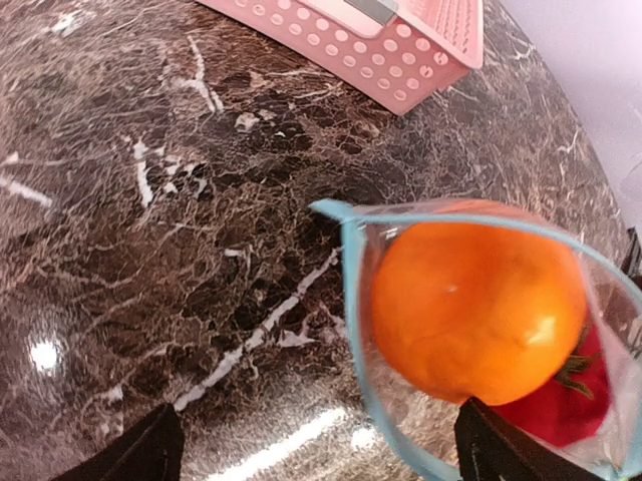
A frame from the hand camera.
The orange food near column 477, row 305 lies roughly 0.058m from the fingertips.
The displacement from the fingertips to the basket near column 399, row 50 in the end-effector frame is 0.052m to the right, 0.120m up and 0.162m forward.
